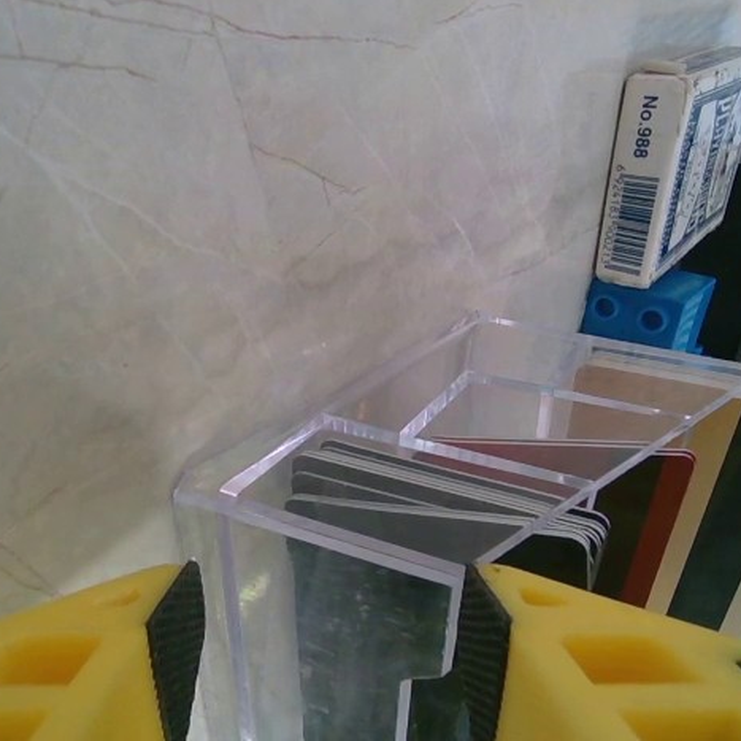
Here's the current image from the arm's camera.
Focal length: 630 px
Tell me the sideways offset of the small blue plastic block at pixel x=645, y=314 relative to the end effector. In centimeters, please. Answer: 11.0 centimetres right.
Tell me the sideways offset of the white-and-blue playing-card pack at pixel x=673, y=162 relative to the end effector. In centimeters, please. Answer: 10.6 centimetres right.
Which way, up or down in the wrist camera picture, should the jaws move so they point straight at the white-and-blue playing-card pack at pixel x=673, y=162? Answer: Up.
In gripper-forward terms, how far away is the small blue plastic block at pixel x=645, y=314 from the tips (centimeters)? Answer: 13.0 centimetres.
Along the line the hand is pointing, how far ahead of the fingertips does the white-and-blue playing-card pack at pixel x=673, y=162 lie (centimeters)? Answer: 12.7 centimetres.
